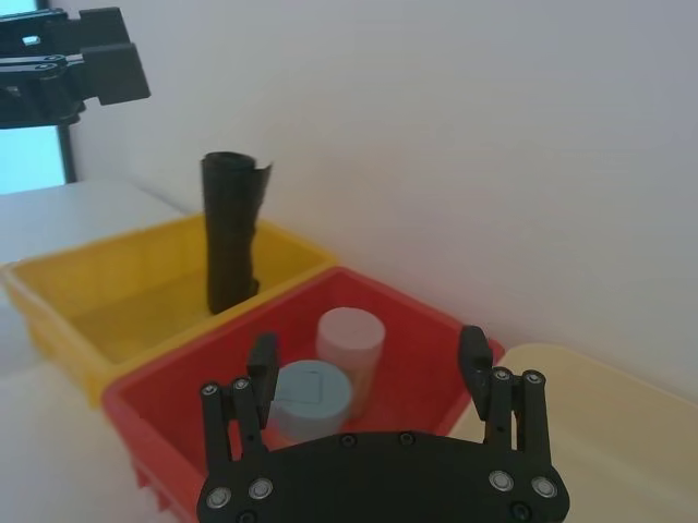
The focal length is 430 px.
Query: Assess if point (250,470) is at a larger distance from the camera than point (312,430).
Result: no
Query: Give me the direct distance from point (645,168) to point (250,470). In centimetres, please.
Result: 30.9 cm
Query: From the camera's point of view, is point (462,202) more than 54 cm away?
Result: no
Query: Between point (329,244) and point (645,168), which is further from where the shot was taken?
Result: point (329,244)
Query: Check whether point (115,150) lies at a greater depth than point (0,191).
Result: no
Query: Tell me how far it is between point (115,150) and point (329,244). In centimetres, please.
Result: 47.3 cm
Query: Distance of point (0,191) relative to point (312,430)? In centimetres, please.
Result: 93.8 cm
